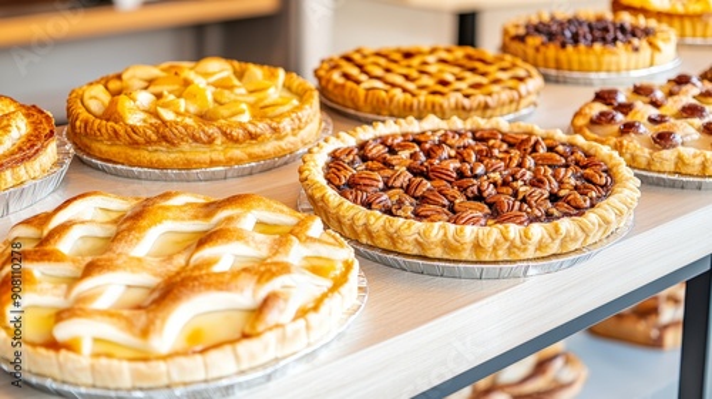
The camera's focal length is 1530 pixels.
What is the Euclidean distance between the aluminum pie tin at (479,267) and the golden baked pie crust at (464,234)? About 2.7 cm.
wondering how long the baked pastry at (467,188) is About 25.6 cm.
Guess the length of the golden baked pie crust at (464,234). About 23.1 cm.
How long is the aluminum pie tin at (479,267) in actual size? About 22.9 cm.
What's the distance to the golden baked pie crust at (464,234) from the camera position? About 106.9 cm.
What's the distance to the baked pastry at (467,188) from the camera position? About 115.3 cm.
